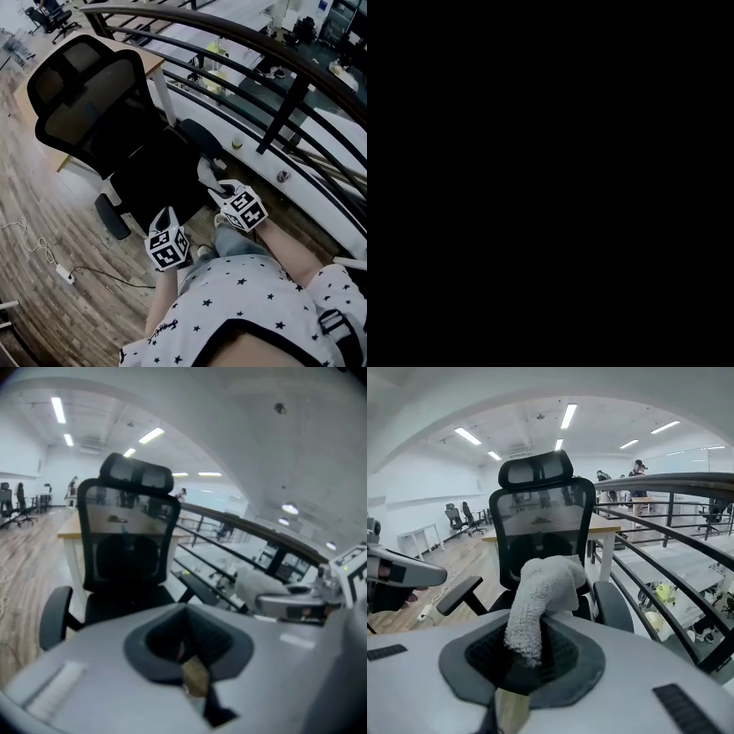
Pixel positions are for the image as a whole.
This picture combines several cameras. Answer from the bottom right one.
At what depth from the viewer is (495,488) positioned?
510.6 centimetres

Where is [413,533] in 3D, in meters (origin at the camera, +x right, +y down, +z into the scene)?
(-2.745, -0.313, 1.827)

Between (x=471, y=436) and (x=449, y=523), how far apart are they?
259.8 cm

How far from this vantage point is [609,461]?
4.569 m

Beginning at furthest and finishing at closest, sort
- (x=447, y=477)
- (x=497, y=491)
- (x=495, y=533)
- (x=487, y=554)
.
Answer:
(x=447, y=477), (x=487, y=554), (x=495, y=533), (x=497, y=491)

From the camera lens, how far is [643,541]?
71.13 inches

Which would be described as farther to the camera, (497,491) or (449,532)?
(449,532)

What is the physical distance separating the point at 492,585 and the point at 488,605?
1.165 ft

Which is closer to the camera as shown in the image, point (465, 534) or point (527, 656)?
point (527, 656)

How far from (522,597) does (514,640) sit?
31 mm

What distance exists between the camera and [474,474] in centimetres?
460.8

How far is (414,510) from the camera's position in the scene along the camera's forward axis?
2141 millimetres

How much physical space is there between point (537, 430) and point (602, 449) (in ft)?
8.685

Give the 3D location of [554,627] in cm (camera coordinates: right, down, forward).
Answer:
(0.3, 4.9, 7.9)

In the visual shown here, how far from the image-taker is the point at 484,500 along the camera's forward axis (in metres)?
5.213

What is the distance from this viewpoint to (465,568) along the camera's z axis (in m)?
1.849

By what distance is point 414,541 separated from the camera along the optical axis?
186.7 cm
